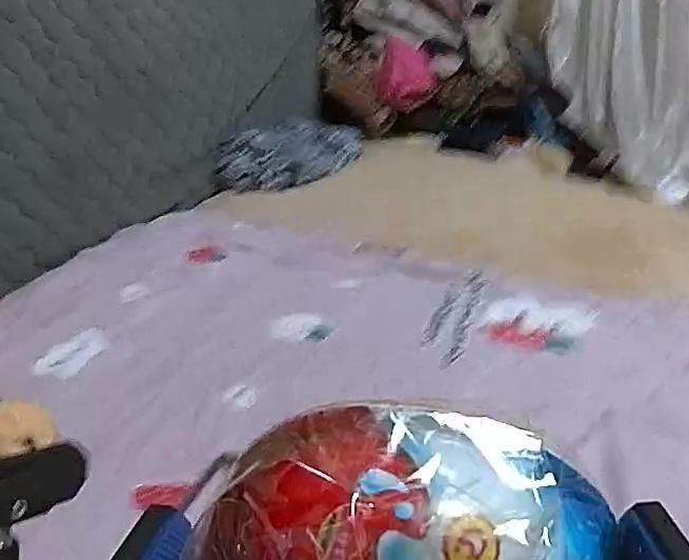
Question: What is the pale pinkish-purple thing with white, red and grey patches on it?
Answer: A patterned cloth

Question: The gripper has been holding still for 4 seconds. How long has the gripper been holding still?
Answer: It has been holding still for 4 seconds.

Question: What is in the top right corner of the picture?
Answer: A whitish, draped curtain-like fabric

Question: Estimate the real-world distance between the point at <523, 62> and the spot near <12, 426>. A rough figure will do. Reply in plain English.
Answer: Looks like 2.43 m.

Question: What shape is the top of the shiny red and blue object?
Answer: Its top is rounded, like a dome.

